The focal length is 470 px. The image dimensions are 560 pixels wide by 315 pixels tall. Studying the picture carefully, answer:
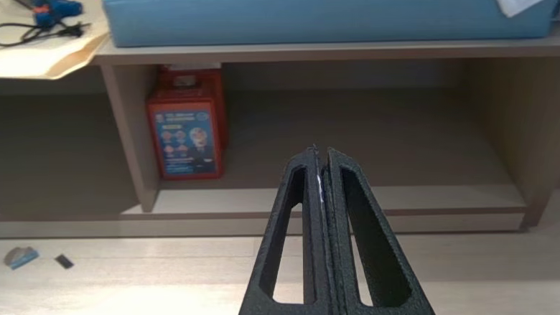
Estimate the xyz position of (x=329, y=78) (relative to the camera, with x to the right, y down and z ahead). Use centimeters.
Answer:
(14.0, -21.7, 130.7)

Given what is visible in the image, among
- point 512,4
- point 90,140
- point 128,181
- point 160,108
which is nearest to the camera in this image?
point 512,4

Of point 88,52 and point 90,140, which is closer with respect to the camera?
point 88,52

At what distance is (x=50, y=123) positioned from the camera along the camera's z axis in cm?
121.6

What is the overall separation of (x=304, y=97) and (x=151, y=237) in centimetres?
56.4

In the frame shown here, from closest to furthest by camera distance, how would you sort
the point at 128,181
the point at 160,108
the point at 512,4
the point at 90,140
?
the point at 512,4 → the point at 160,108 → the point at 128,181 → the point at 90,140

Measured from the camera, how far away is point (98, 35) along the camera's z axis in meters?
0.774

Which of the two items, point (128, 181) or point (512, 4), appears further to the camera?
point (128, 181)

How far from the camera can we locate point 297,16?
73.9 centimetres

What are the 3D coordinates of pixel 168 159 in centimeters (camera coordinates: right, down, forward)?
(-23.6, 0.5, 99.8)

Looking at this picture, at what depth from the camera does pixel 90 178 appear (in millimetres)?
1047

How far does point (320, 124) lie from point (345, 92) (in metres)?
0.170

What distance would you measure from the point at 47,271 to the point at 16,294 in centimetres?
6.8

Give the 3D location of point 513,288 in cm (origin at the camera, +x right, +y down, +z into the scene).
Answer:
(45.2, 25.3, 88.1)

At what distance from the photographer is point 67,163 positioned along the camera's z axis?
1.084 metres

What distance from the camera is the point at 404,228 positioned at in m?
0.976

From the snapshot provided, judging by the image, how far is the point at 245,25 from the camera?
2.443 feet

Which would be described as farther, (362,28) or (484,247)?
(484,247)

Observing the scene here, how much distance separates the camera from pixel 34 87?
4.315 ft

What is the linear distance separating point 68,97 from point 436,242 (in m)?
1.041

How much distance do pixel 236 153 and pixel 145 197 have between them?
0.849 feet

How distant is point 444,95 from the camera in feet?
4.230

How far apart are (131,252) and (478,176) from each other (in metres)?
0.765
